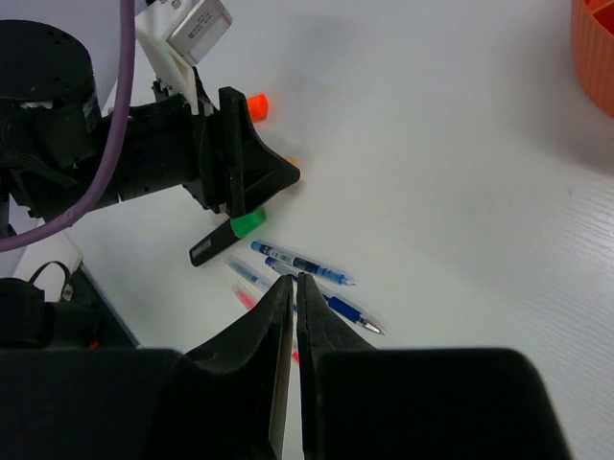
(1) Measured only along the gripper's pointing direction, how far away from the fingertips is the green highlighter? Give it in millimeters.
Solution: 173 mm
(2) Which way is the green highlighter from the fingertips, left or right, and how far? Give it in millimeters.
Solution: Left by 69 mm
